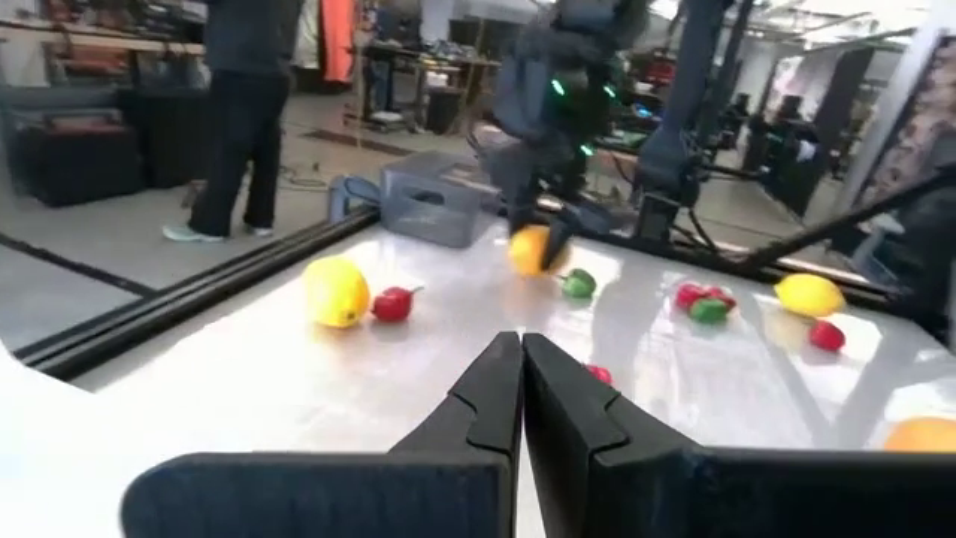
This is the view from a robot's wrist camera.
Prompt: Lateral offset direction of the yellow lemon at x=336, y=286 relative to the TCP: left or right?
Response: Left.

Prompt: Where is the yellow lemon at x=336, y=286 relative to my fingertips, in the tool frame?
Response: 126 millimeters to the left / 86 millimeters down / 261 millimeters forward.

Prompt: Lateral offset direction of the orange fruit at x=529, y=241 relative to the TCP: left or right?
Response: Right.

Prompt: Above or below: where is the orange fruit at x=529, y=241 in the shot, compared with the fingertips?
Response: Above.

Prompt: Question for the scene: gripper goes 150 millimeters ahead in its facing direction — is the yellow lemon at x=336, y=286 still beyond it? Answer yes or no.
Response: Yes.

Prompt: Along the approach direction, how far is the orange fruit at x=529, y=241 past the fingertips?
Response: 432 millimeters.

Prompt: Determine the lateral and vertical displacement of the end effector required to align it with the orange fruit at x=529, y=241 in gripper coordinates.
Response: 43 millimeters to the right / 98 millimeters down.

